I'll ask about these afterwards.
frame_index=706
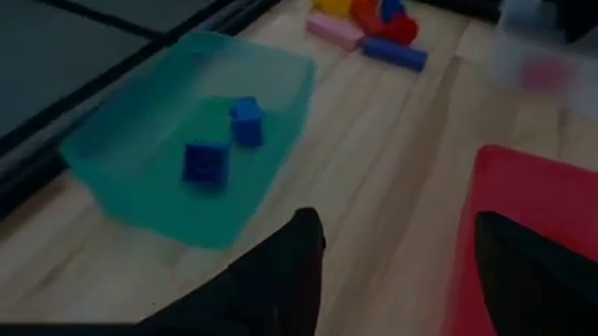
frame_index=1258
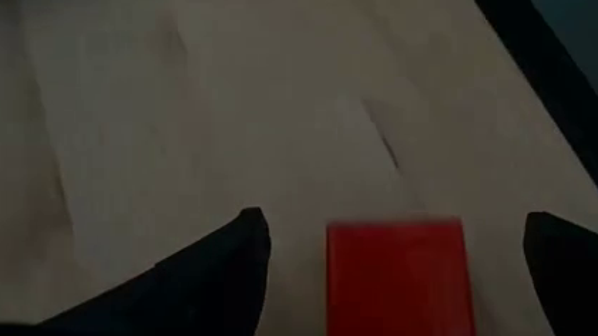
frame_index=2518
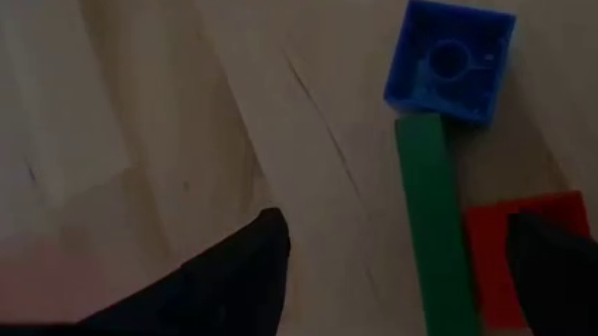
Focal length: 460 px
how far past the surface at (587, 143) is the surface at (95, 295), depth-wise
6.6 cm
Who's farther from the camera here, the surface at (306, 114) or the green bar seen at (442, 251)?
the surface at (306, 114)
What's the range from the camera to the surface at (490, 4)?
14.6 cm
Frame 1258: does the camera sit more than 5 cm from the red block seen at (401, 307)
yes
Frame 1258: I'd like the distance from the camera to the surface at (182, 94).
15.3 cm
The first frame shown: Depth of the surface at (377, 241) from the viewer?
36.0 cm
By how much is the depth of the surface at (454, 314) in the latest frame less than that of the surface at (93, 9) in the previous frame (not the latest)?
4.8 cm
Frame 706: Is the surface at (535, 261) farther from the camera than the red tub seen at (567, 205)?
no
